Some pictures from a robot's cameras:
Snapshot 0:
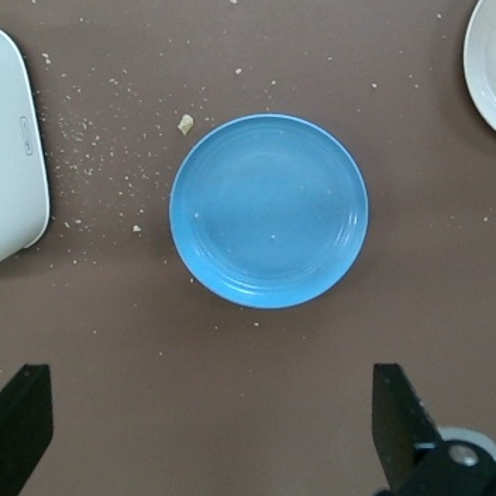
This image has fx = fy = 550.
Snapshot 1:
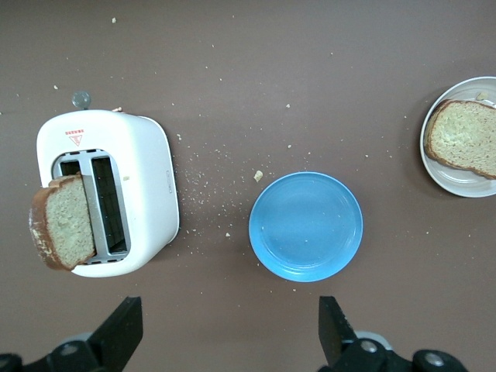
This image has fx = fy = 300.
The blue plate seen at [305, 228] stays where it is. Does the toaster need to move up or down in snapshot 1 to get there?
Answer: down
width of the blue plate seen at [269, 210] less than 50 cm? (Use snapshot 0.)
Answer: Yep
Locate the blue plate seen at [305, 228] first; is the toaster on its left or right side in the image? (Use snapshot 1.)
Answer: left
